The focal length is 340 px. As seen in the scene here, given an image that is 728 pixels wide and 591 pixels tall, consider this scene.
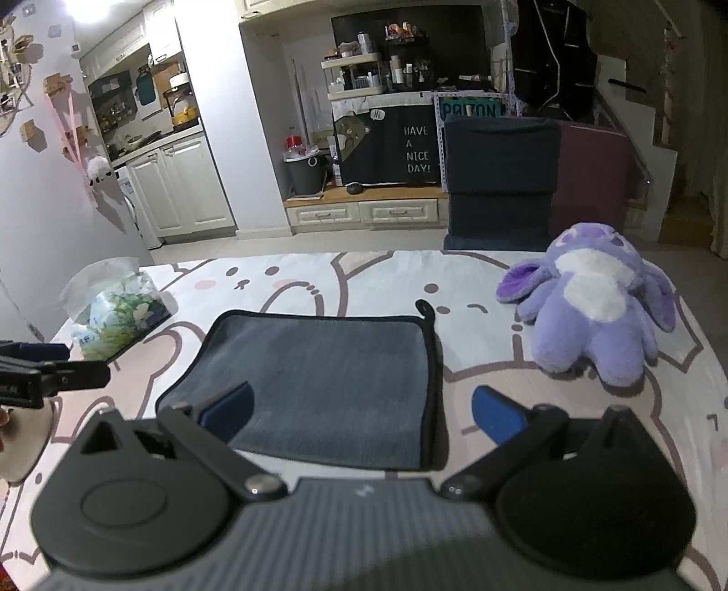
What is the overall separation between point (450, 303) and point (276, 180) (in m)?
1.915

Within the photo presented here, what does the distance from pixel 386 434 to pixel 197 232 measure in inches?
105.51

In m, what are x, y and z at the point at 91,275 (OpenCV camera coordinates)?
(-0.435, -0.055, 0.411)

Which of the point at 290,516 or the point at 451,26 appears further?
the point at 451,26

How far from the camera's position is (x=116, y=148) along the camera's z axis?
92.44 inches

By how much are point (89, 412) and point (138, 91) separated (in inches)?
124.06

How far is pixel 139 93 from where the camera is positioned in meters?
2.061

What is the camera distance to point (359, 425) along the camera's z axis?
0.290 metres

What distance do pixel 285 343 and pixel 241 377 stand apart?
6.7 centimetres

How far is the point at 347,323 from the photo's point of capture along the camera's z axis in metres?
0.415

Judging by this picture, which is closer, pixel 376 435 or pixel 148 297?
pixel 376 435

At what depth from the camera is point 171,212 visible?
2.360 metres

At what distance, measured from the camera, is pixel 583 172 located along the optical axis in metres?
1.345

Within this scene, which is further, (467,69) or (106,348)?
(467,69)

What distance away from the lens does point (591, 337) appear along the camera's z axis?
280mm

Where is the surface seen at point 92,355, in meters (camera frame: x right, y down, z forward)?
(-0.432, 0.073, 0.408)

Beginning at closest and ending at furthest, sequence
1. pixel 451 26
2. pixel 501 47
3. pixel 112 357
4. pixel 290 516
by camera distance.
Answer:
1. pixel 290 516
2. pixel 112 357
3. pixel 501 47
4. pixel 451 26

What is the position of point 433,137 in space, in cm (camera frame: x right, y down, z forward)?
(40.0, -98.1, 172.4)

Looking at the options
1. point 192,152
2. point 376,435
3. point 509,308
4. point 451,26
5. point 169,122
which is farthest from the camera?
point 169,122

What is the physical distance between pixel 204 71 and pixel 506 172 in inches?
73.59

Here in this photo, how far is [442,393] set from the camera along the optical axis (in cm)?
32.7

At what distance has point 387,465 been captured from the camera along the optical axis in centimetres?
26.5

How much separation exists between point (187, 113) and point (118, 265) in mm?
2041
